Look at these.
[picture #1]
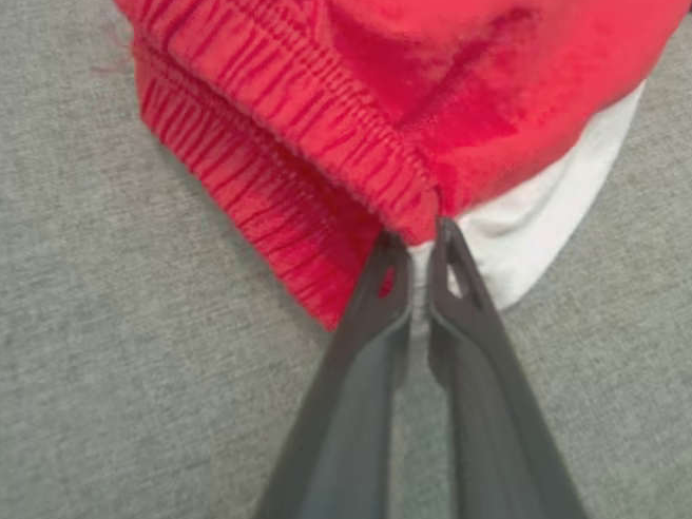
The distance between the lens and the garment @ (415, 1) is 102 millimeters.
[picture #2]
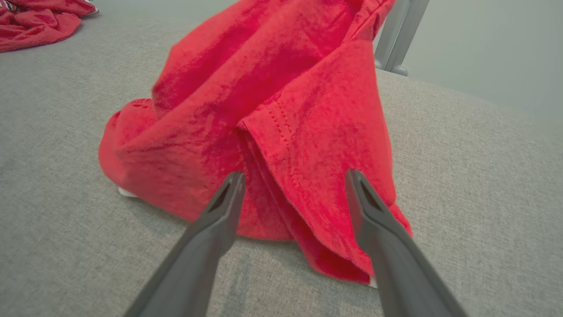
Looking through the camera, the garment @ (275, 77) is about 127 millimeters away.
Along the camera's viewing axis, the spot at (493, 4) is 449 millimeters out.
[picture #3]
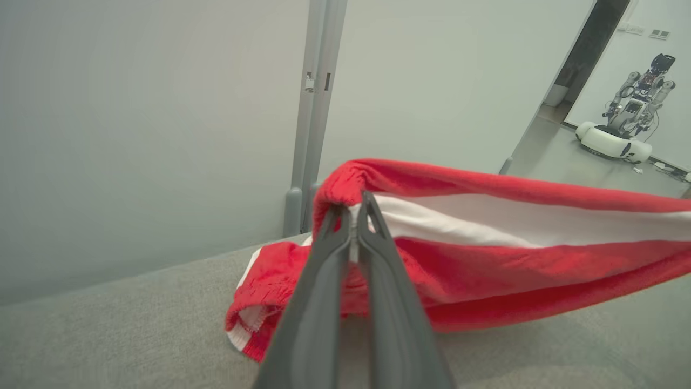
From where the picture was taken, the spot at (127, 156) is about 386 millimeters away.
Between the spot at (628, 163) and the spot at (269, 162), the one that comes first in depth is the spot at (269, 162).
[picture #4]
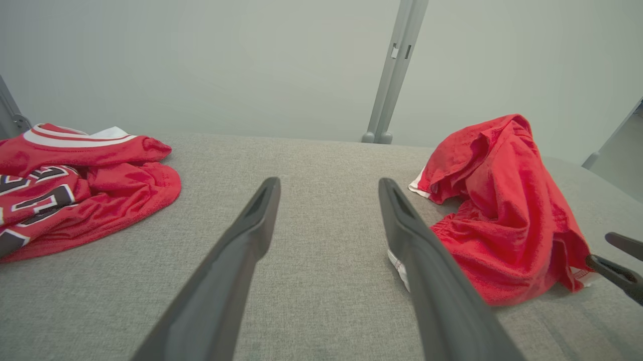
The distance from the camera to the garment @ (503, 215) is 204 millimeters.
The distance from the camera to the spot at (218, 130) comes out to 680 millimeters.
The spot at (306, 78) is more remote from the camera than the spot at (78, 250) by 426 millimeters.
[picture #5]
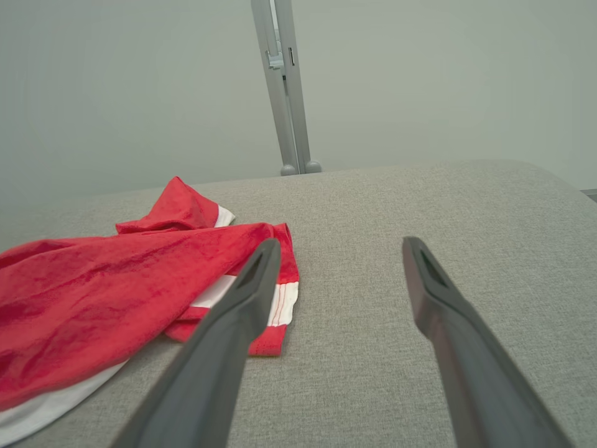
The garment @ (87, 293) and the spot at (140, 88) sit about 572 millimeters from each other.
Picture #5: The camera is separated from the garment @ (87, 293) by 243 millimeters.
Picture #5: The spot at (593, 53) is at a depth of 567 millimeters.
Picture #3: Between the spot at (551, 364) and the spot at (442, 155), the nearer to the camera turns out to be the spot at (551, 364).
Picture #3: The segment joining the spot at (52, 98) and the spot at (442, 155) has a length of 856 millimeters.
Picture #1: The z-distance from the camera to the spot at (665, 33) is 136 millimeters.
